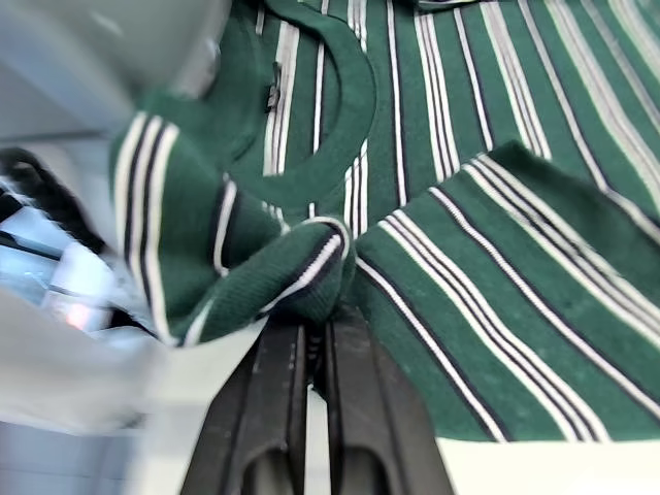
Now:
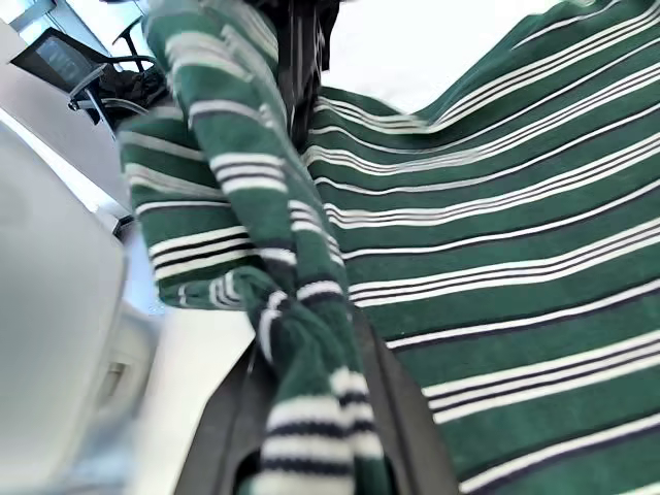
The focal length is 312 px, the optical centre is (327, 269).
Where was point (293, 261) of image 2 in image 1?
moved
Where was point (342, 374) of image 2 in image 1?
moved
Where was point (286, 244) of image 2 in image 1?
moved
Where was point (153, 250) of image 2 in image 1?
moved
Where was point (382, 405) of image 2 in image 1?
on the gripper
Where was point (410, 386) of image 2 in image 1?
on the gripper
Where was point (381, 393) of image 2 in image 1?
on the gripper
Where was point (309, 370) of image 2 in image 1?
moved
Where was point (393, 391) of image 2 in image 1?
on the gripper
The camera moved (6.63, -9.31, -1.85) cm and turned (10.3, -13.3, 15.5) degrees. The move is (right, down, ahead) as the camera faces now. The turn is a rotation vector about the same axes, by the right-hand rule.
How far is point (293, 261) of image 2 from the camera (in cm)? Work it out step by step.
Match in image 1: it moved, so can't triangulate
Depth ~ 7.2 cm
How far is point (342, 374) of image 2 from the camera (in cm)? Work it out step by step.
Match in image 1: it moved, so can't triangulate
Depth ~ 6.5 cm
